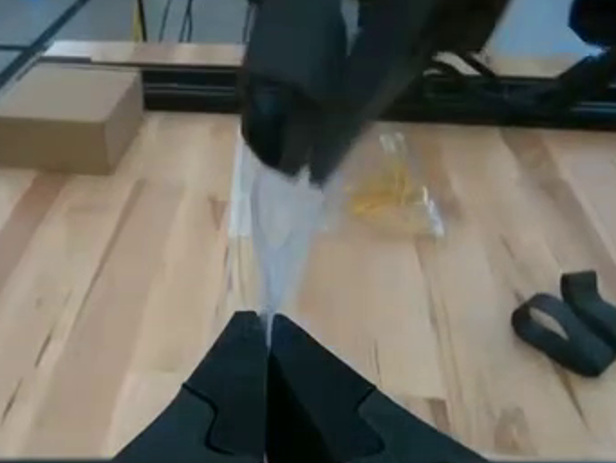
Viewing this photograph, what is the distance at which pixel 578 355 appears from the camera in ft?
1.157

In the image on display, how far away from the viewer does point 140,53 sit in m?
0.688

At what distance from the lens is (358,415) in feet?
0.225

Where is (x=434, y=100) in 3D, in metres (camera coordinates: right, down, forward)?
(0.115, -0.123, 0.578)

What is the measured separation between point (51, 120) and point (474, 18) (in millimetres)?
387

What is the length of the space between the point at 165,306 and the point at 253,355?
0.294 m

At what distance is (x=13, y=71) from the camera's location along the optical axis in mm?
2442

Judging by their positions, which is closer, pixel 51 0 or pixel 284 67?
pixel 284 67

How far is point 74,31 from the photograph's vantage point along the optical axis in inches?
111.78

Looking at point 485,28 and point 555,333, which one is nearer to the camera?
point 485,28

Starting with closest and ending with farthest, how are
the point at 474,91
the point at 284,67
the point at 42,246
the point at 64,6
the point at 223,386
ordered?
the point at 223,386, the point at 284,67, the point at 42,246, the point at 474,91, the point at 64,6

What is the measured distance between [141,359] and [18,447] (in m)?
0.081

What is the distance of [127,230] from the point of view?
0.422m

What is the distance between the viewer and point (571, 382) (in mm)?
350

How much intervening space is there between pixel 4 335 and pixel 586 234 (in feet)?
1.350

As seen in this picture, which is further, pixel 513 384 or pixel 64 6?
pixel 64 6

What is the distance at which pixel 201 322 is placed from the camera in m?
0.357

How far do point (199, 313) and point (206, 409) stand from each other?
0.304 m

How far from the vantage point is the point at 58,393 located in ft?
1.000

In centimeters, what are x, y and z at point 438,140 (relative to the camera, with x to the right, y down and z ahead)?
(11.5, -8.3, 56.1)

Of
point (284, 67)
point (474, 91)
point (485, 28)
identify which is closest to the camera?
point (284, 67)

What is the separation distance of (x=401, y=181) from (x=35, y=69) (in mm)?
351

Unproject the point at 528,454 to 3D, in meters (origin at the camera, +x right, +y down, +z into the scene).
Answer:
(0.108, 0.112, 0.310)
